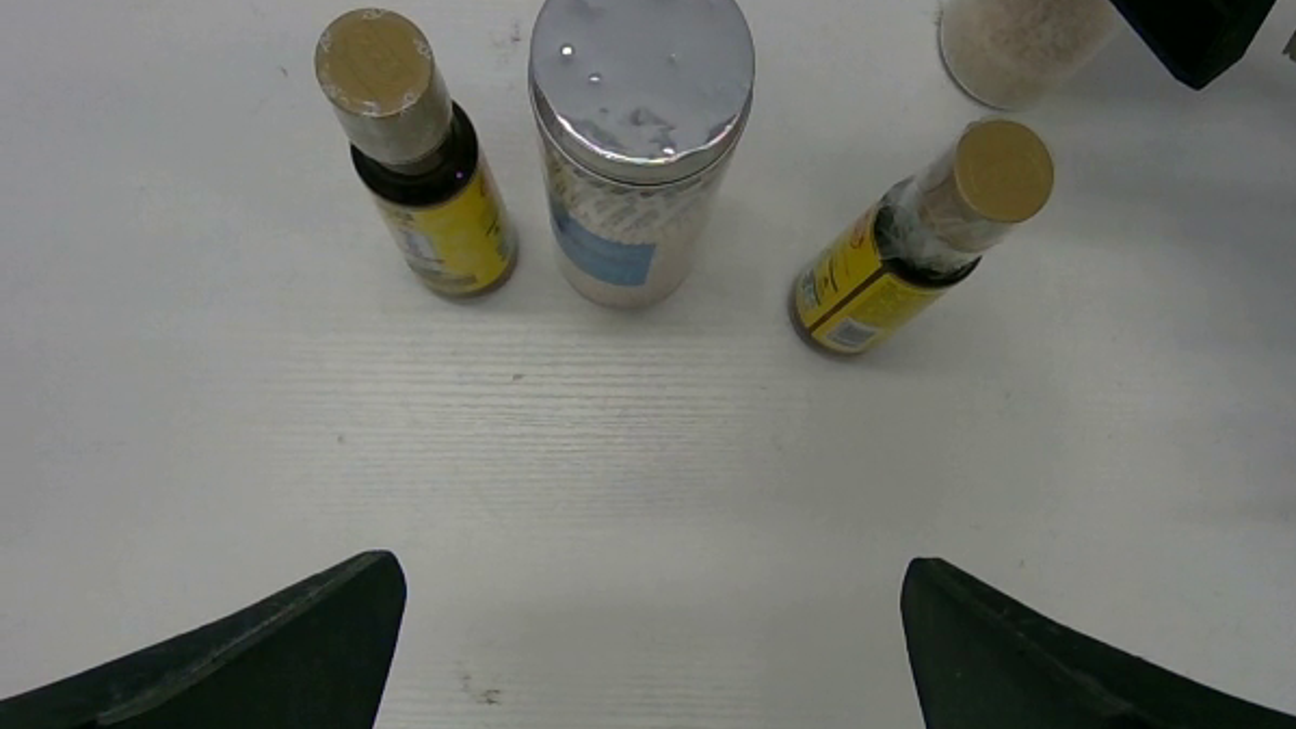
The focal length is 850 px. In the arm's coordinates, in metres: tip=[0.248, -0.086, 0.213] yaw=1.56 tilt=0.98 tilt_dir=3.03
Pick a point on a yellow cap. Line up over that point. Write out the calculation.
Yellow cap: pixel (377, 72)
Spot straight below the gripper: (603, 557)
Offset right in the image ~ -0.061 m
Offset up in the image ~ 0.115 m
Image right, in the arm's axes = (cos(yaw), sin(yaw)) = (cos(1.56), sin(1.56)) = (0.011, 1.000)
Image up, in the arm's axes = (-sin(yaw), cos(yaw)) = (-1.000, 0.011)
Move = offset right * image right + offset up * image up = -0.061 * (0.011, 1.000) + 0.115 * (-1.000, 0.011) = (-0.116, -0.060) m
Target = tip + move = (0.248, -0.086) + (-0.116, -0.060) = (0.132, -0.146) m
Length of the move = sqrt((-0.116)**2 + (-0.060)**2) = 0.131 m
Already lined up (within 0.02 m)? 0.131 >= 0.02, so no
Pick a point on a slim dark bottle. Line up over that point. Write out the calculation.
Slim dark bottle: pixel (416, 148)
Spot straight below the gripper: (603, 557)
Offset right in the image ~ -0.055 m
Offset up in the image ~ 0.106 m
Image right, in the arm's axes = (cos(yaw), sin(yaw)) = (cos(1.56), sin(1.56)) = (0.011, 1.000)
Image up, in the arm's axes = (-sin(yaw), cos(yaw)) = (-1.000, 0.011)
Move = offset right * image right + offset up * image up = -0.055 * (0.011, 1.000) + 0.106 * (-1.000, 0.011) = (-0.107, -0.054) m
Target = tip + move = (0.248, -0.086) + (-0.107, -0.054) = (0.141, -0.140) m
Length of the move = sqrt((-0.107)**2 + (-0.054)**2) = 0.120 m
Already lined up (within 0.02 m)? 0.120 >= 0.02, so no
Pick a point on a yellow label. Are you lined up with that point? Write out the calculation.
Yellow label: pixel (853, 303)
Spot straight below the gripper: (603, 557)
Offset right in the image ~ 0.083 m
Offset up in the image ~ 0.089 m
Image right, in the arm's axes = (cos(yaw), sin(yaw)) = (cos(1.56), sin(1.56)) = (0.011, 1.000)
Image up, in the arm's axes = (-sin(yaw), cos(yaw)) = (-1.000, 0.011)
Move = offset right * image right + offset up * image up = 0.083 * (0.011, 1.000) + 0.089 * (-1.000, 0.011) = (-0.088, 0.084) m
Target = tip + move = (0.248, -0.086) + (-0.088, 0.084) = (0.160, -0.002) m
Length of the move = sqrt((-0.088)**2 + 0.084**2) = 0.122 m
Lined up (within 0.02 m)? 0.122 >= 0.02, so no
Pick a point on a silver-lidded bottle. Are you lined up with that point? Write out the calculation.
Silver-lidded bottle: pixel (641, 50)
Spot straight below the gripper: (603, 557)
Offset right in the image ~ 0.001 m
Offset up in the image ~ 0.125 m
Image right, in the arm's axes = (cos(yaw), sin(yaw)) = (cos(1.56), sin(1.56)) = (0.011, 1.000)
Image up, in the arm's axes = (-sin(yaw), cos(yaw)) = (-1.000, 0.011)
Move = offset right * image right + offset up * image up = 0.001 * (0.011, 1.000) + 0.125 * (-1.000, 0.011) = (-0.125, 0.002) m
Target = tip + move = (0.248, -0.086) + (-0.125, 0.002) = (0.123, -0.084) m
Length of the move = sqrt((-0.125)**2 + 0.002**2) = 0.125 m
Lined up (within 0.02 m)? 0.125 >= 0.02, so no
